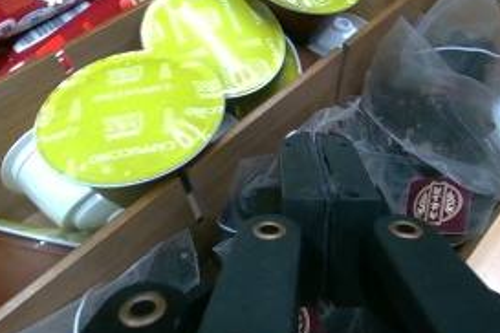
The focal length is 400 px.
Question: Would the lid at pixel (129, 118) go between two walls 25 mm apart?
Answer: No

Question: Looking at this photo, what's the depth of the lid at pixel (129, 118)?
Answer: 4.3 in

